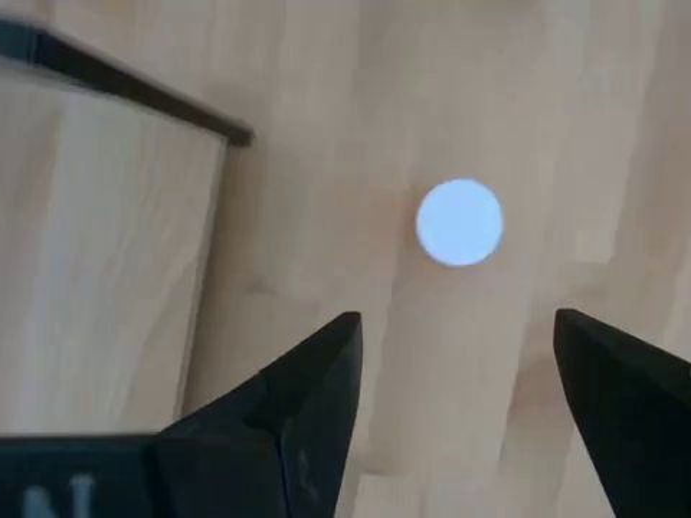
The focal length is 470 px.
> how much do i slide the jaws over and up or down so they're lined up on the black frame rail @ (x=13, y=41)
I need it in mm. Use signs: + is right and up.
(-115, +67)
> Would moving the gripper 300 millimetres in its pointing direction leave it still before the white cap? Answer yes or no.
no
> How far does the hand have to reach forward to get level with the black frame rail @ (x=13, y=41), in mm?
36
> Is the gripper more to the left than the white cap is? Answer yes or no.
yes
